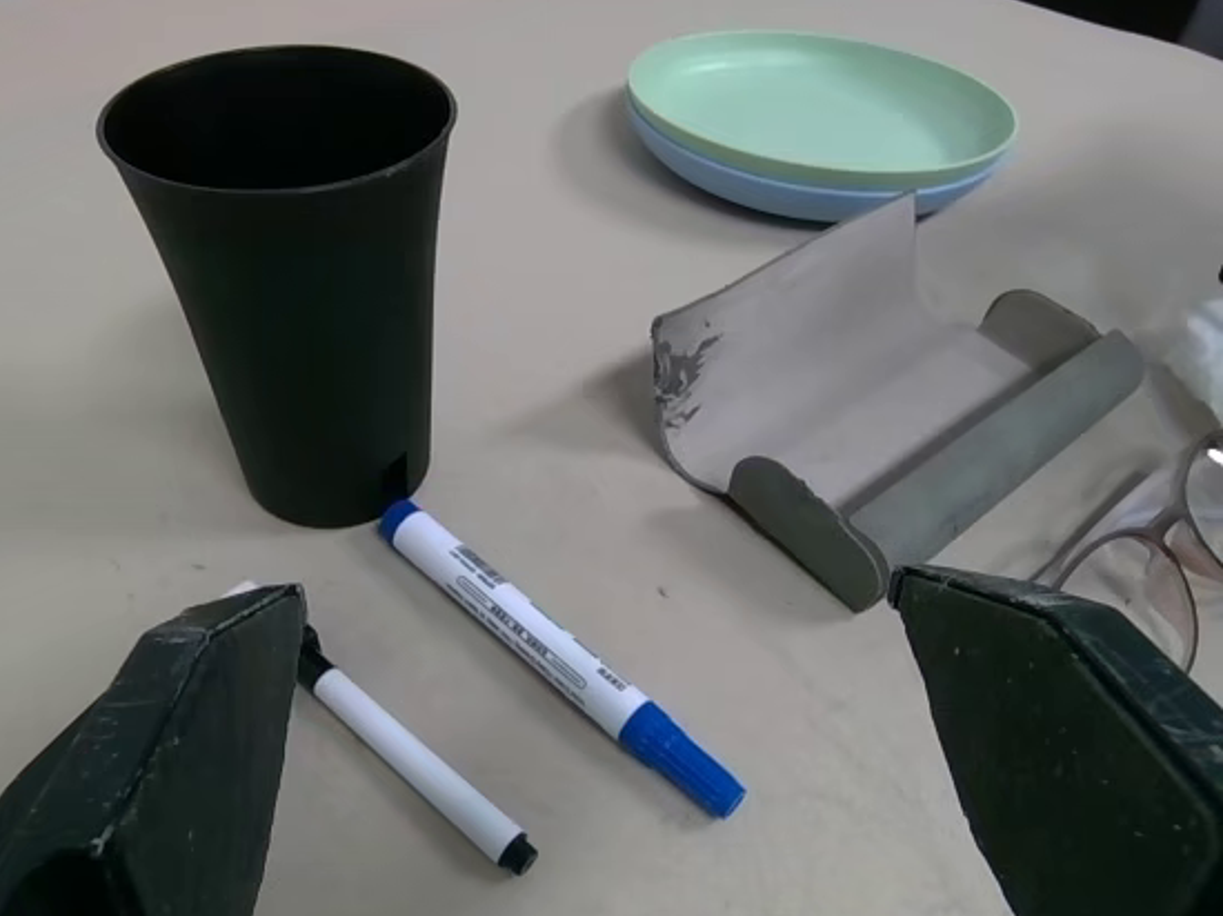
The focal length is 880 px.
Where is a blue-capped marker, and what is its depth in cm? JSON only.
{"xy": [470, 581], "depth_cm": 23.4}
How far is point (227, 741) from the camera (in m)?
0.08
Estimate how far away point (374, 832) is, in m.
0.20
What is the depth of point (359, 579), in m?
0.25
